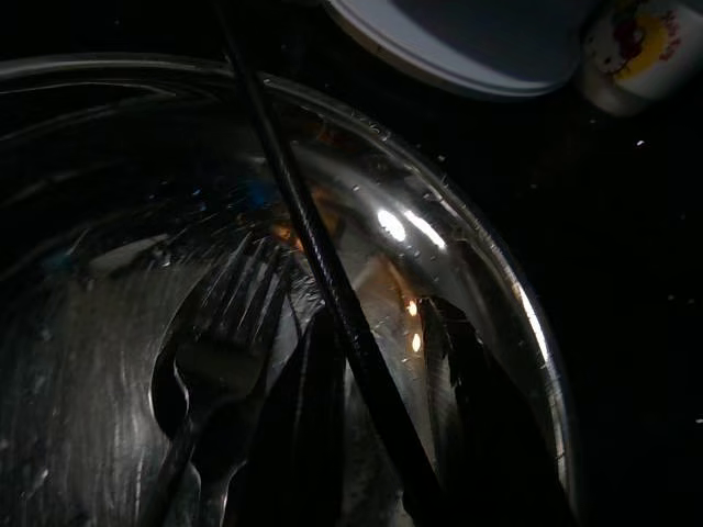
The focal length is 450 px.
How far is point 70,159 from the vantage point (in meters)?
0.127

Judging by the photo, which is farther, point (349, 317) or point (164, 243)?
point (164, 243)

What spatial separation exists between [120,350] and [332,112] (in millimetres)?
96

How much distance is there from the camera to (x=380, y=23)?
0.984 ft

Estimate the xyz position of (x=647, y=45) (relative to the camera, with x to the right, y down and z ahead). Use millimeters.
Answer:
(207, -152, 318)

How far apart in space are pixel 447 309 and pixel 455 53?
25.9 cm

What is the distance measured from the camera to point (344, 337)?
0.088 m

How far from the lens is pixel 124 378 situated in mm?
121

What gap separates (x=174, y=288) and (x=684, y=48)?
1.178 ft

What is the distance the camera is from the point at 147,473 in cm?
10.7

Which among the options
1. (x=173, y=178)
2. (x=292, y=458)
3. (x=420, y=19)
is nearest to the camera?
(x=292, y=458)

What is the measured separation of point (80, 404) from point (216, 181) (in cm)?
7.5

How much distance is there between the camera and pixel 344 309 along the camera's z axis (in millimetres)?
90

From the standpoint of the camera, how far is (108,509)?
0.339ft

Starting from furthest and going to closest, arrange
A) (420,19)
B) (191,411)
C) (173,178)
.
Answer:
(420,19)
(173,178)
(191,411)

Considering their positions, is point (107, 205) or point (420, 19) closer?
point (107, 205)

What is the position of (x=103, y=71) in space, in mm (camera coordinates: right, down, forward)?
(-66, -50, 118)

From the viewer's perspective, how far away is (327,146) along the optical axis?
0.152 m

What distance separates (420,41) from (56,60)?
0.242m

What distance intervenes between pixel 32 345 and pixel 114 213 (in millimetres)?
43

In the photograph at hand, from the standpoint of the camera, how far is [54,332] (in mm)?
122

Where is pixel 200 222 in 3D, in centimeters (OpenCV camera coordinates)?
(-5.1, -1.2, 14.9)

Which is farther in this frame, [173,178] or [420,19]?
[420,19]
